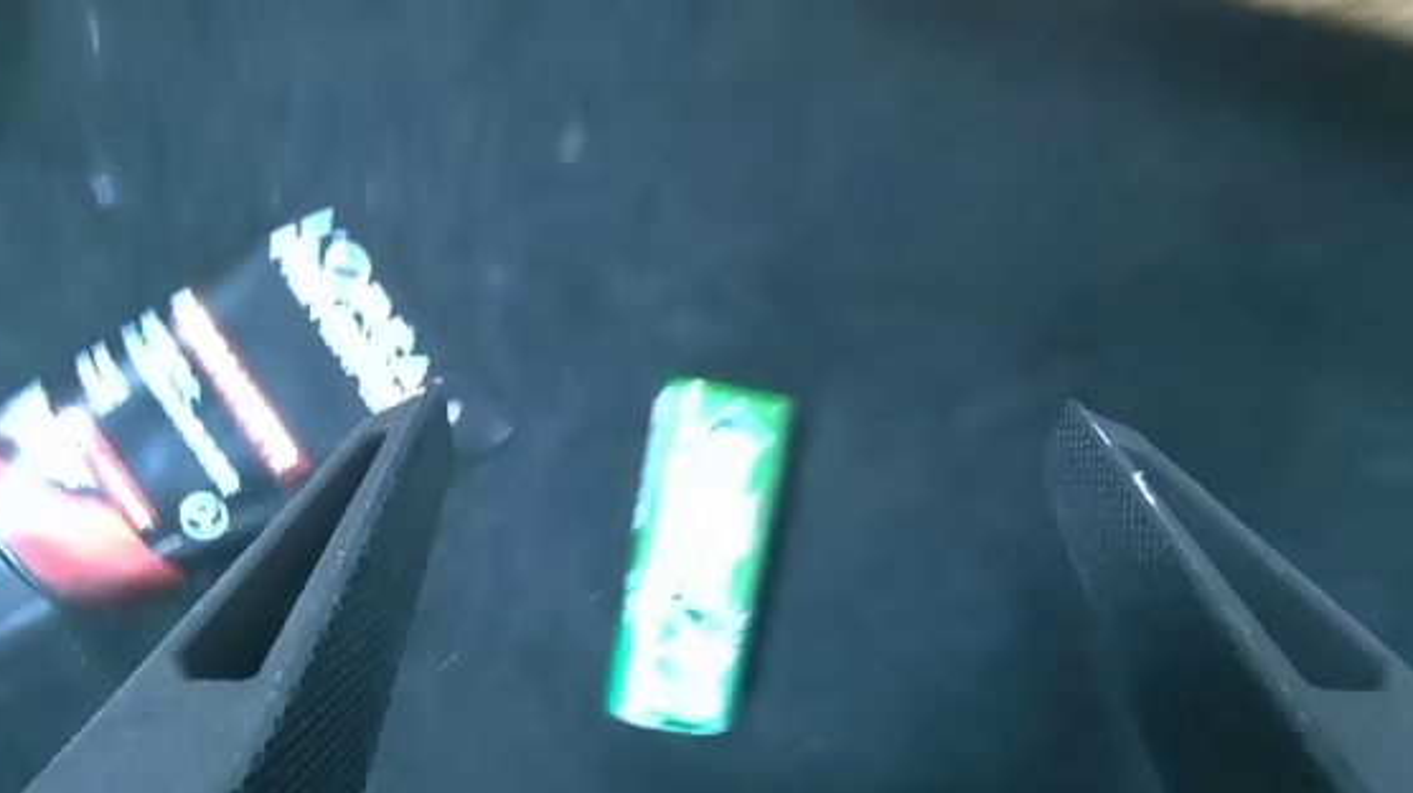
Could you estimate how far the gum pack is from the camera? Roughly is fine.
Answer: 19 centimetres
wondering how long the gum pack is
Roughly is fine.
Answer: 8 centimetres
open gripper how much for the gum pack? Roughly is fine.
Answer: 3 centimetres
